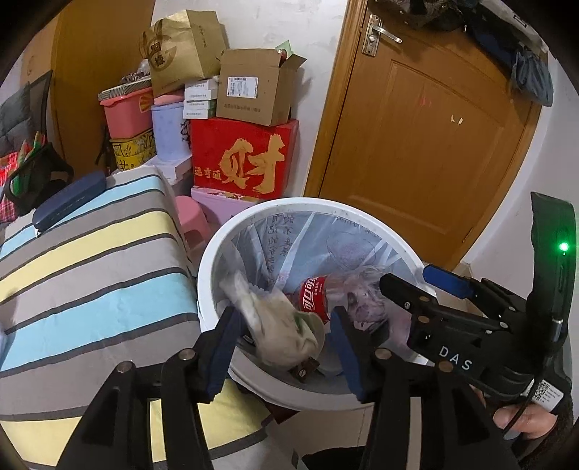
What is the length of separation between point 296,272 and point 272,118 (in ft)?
1.74

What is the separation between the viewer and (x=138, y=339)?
0.13m

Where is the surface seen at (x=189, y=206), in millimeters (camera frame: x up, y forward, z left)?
(179, 768, 366)

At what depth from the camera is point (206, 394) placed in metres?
0.06

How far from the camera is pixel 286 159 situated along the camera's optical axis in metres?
0.74

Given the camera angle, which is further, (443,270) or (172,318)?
(443,270)

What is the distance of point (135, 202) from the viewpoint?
239 millimetres

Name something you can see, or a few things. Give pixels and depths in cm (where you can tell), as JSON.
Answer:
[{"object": "white paper bag", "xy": [278, 329], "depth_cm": 17.7}, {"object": "dark blue case", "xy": [68, 204]}, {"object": "wooden door", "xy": [415, 144], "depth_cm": 65.7}, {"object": "pink stool", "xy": [191, 220], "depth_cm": 73.8}, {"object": "striped bed", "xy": [90, 260]}, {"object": "red-labelled plastic bottle", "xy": [318, 293], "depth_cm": 23.3}]

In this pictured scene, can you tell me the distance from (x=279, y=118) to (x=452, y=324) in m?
0.74

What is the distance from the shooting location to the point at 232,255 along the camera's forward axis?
0.749 feet

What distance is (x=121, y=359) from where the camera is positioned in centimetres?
11.7

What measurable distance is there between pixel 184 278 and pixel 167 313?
1.57 inches

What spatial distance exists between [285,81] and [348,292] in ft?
2.15

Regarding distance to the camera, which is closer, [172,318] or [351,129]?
[172,318]

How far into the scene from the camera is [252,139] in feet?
2.27

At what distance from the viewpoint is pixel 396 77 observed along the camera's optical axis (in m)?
0.51

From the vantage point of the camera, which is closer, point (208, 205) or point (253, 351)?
point (253, 351)

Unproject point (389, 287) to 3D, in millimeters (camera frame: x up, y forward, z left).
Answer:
(-26, 155, -78)
